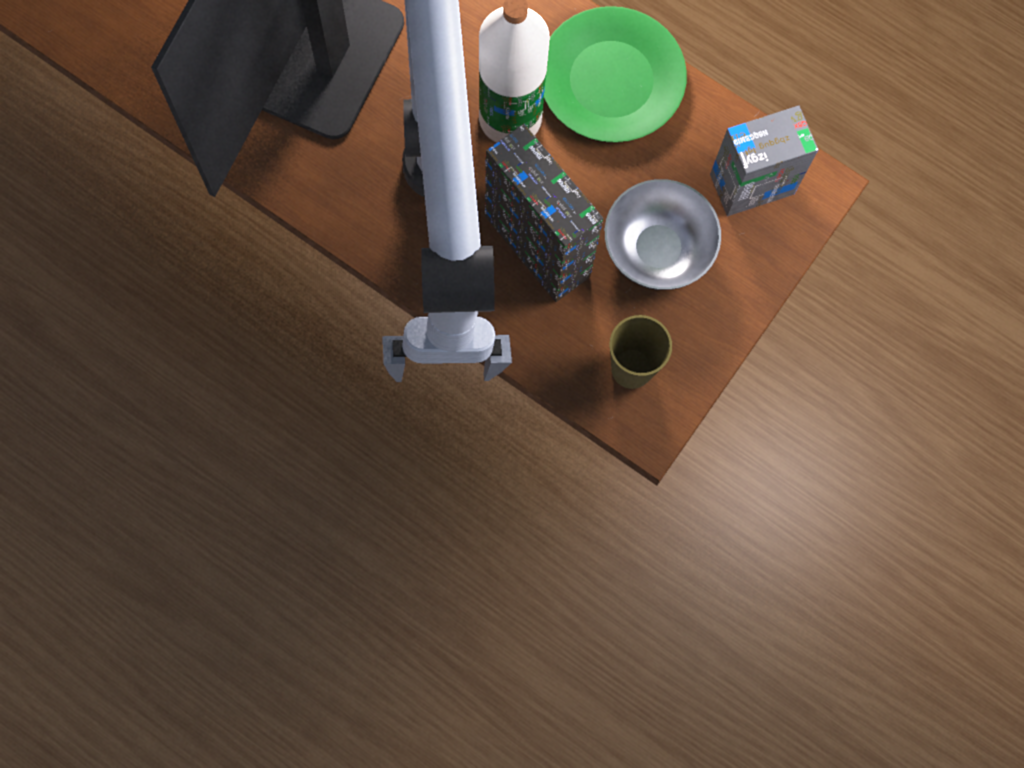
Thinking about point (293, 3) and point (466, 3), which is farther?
point (466, 3)

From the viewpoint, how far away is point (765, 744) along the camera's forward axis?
265.6 centimetres

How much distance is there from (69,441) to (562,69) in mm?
1213

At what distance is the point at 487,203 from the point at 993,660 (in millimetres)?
1337

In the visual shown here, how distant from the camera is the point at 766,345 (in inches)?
111.84

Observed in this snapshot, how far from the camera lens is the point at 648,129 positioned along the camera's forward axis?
6.882ft

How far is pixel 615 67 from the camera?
2138mm

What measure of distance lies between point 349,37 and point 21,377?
41.60 inches

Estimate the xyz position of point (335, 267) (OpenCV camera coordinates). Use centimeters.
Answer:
(-33.3, -22.0, 286.1)

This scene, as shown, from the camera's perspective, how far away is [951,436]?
110.40 inches

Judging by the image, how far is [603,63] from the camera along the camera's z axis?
2.139 m

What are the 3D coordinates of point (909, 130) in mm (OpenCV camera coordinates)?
(775, -494, 2958)

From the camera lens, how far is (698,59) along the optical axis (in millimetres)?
2986

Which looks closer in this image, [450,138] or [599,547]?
[450,138]

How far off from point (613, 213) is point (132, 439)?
1.152 m

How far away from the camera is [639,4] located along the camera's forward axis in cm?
301.4
